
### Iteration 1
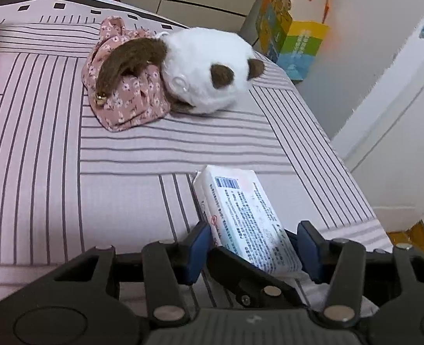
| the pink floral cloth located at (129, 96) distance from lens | 200 mm. |

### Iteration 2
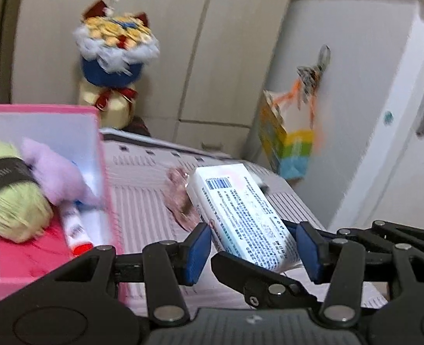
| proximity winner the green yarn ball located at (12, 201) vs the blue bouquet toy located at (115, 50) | The green yarn ball. |
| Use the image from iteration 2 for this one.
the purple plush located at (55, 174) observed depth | 276 mm. |
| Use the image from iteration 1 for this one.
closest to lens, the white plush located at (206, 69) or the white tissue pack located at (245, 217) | The white tissue pack. |
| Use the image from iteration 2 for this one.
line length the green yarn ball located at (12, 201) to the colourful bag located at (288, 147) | 765 mm. |
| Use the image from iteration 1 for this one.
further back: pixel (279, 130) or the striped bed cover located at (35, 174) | Pixel (279, 130). |
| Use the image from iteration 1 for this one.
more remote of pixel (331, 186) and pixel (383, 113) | Pixel (383, 113). |
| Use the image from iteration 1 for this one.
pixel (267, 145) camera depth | 265 mm. |
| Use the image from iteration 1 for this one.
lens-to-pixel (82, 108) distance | 207 mm. |
